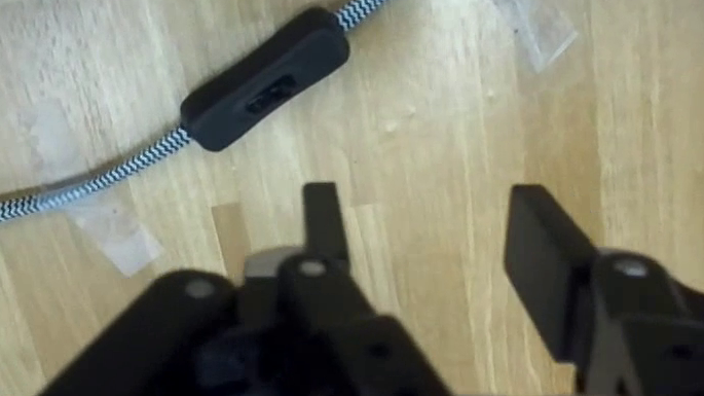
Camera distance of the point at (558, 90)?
The point at (558, 90) sits 26 centimetres from the camera.
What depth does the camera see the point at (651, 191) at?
The estimated depth of the point at (651, 191) from the camera is 28 centimetres.
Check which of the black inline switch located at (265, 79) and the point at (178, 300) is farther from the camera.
Between the black inline switch located at (265, 79) and the point at (178, 300), the object deeper in the scene is the black inline switch located at (265, 79).
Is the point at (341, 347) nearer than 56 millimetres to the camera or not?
No.
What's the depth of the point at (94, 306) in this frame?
From the viewpoint of this photo, the point at (94, 306) is 28 centimetres away.
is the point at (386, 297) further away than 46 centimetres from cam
No.
